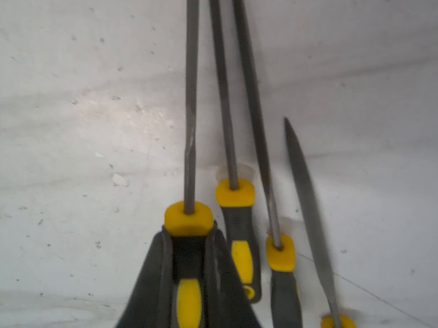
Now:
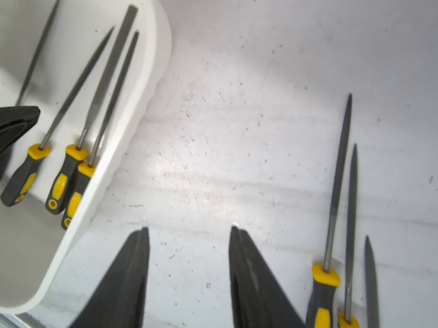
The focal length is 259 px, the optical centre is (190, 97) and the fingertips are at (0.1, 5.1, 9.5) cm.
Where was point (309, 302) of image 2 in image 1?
[225, 234]
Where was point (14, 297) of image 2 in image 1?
out of view
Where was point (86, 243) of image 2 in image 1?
out of view
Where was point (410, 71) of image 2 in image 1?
out of view
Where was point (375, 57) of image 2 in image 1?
out of view
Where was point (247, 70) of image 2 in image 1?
out of view
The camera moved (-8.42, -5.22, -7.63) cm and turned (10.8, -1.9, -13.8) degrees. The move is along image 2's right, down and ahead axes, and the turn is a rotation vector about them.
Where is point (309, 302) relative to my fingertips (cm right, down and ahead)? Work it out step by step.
In image 1: (225, 234)
Lens distortion: small
Without the rotation = (225, 234) rotated by (-10.8, 1.9, 13.8) degrees = (194, 311)
Shift in x = 194 - 309 = -115 px
Pixels from centre = 194 - 190 = 4 px
Depth = (focal length * move right - pixels from centre * move ahead) / shift = (259 * (-8.42) - 4 * (-7.63)) / (-115) = (-2180.78 - (-30.52)) / (-115) = -2150.26 / (-115) = 18.7 cm
Right of the camera: about 8.6 cm
Down from the camera: about 13.9 cm
From the fingertips = (right, down, depth) - fingertips = (8.6, 13.9, 18.7) - (0.1, 5.1, 9.5) = (8.5, 8.8, 9.2) cm
Between the fingers? no
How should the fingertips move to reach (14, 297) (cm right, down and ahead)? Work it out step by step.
In image 1: out of view, so can't triangulate
Depth by eye: about 18.1 cm
Right of the camera: about -12.4 cm
Down from the camera: about 13.1 cm
From the fingertips = (right, down, depth) - fingertips = (-12.4, 13.1, 18.1) - (0.1, 5.1, 9.5) = (-12.5, 8.0, 8.6) cm
Between the fingers? no
